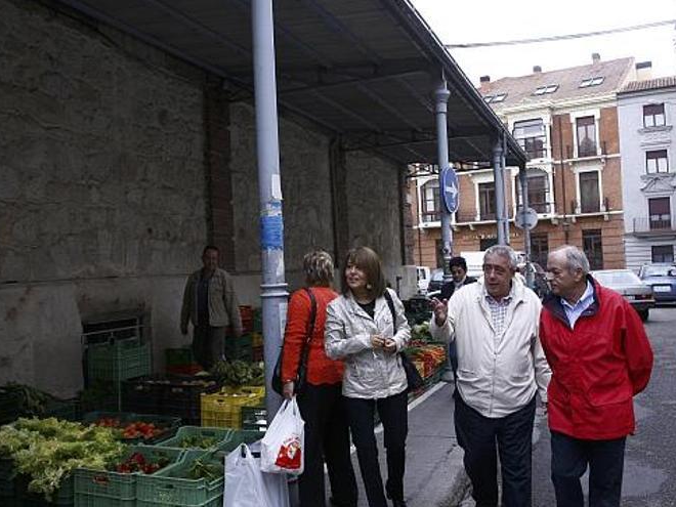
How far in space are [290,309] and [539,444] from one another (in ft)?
11.3

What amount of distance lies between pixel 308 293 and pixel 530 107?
4518 cm

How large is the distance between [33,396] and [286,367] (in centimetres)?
287

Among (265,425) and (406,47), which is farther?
(406,47)

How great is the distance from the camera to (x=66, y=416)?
6.31 m

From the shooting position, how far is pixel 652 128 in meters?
44.6

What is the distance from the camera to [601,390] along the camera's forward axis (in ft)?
12.2

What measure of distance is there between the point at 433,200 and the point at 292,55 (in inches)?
1620

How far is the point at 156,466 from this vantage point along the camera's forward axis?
4420 mm

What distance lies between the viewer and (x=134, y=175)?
8.90m

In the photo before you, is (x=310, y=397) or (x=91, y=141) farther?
(x=91, y=141)

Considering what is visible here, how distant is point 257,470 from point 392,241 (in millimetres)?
16426

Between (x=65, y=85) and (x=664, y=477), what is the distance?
22.5 feet

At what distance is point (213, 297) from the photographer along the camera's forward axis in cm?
831

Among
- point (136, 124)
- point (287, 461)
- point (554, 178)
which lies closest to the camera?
point (287, 461)

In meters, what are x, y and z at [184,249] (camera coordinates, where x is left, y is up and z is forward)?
(2.08, 0.06, 9.87)

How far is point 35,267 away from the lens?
7.37 m

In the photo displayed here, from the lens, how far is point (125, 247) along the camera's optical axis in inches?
342

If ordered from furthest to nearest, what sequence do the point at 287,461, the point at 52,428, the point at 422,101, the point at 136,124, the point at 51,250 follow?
the point at 422,101, the point at 136,124, the point at 51,250, the point at 52,428, the point at 287,461

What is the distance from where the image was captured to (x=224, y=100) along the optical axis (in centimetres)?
1078

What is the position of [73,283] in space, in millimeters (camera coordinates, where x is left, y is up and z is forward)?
(2816, -316, 7751)

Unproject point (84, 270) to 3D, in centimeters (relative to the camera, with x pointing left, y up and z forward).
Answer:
(279, -19, 803)

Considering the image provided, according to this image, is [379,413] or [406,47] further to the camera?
[406,47]
